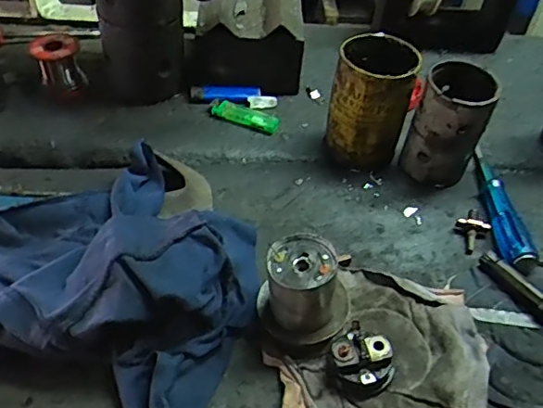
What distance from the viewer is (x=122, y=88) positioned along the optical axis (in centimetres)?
64.3

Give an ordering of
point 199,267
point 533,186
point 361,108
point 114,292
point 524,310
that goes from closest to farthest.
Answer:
point 114,292, point 199,267, point 524,310, point 361,108, point 533,186

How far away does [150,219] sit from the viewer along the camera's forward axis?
47.6cm

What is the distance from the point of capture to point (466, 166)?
598 mm

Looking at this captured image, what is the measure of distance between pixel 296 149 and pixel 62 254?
0.885ft

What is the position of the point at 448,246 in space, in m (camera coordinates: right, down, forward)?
(0.167, 0.040, 0.528)

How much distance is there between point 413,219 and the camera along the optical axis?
0.55m

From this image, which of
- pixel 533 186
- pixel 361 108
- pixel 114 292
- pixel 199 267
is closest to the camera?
pixel 114 292

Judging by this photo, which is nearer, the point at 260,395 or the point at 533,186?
the point at 260,395

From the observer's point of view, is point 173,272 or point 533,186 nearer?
point 173,272

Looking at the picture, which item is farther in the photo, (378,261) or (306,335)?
(378,261)

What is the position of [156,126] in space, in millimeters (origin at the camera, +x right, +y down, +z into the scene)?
(-128, -86, 624)

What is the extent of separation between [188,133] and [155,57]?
3.69 inches

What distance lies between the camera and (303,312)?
408 millimetres

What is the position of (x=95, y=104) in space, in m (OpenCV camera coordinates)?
(-0.202, -0.115, 0.647)

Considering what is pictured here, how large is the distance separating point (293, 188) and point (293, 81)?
0.544 ft

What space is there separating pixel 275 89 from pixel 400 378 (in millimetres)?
381

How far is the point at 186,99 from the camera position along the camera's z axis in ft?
2.15

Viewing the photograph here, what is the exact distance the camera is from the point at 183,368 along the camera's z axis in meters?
0.41

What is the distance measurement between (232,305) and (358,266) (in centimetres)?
12.1

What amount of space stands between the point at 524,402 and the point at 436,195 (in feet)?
0.74

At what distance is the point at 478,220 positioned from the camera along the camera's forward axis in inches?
20.97

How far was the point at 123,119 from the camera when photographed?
63.1cm
